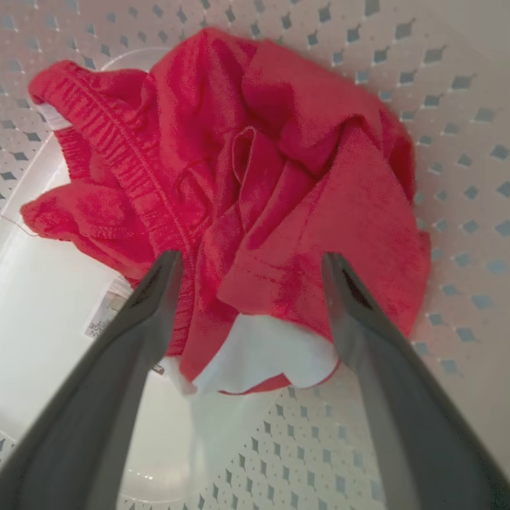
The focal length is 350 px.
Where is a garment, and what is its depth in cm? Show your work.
Pixel: (270, 163)
Opposite edges: (191, 36), (255, 392)
Size in pixels = √((255 − 191)² + (392 − 36)²) = 362 px
Actual size ≈ 15.9 cm
Distance = focal length × actual size / size in pixels = 350 × 15.9 / 362 = 15.4 cm
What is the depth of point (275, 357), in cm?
13.9
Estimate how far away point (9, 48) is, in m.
0.136
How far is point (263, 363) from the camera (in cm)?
14.3
